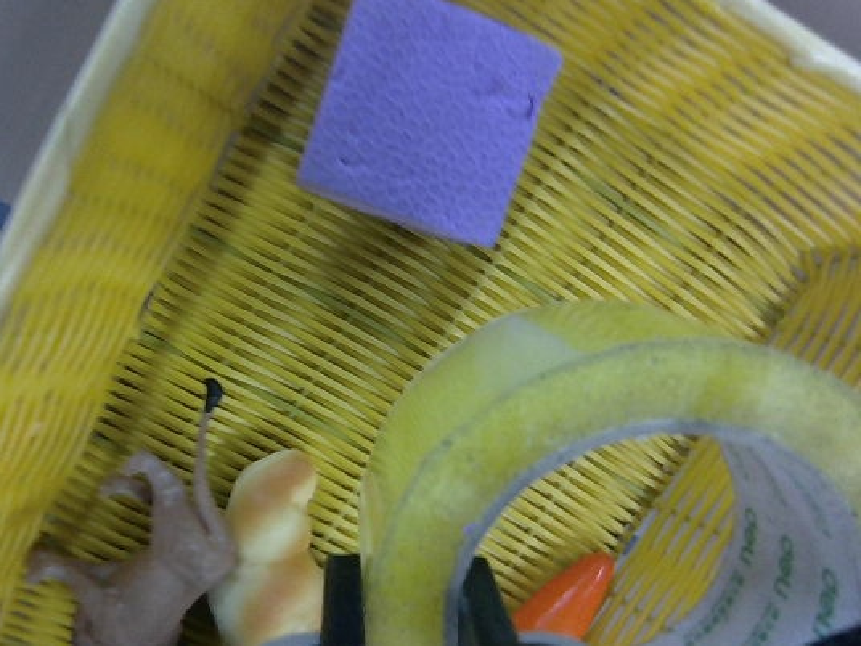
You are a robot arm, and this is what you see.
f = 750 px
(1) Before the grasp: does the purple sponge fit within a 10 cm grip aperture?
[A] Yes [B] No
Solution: A
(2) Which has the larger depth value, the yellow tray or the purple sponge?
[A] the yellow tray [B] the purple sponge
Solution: A
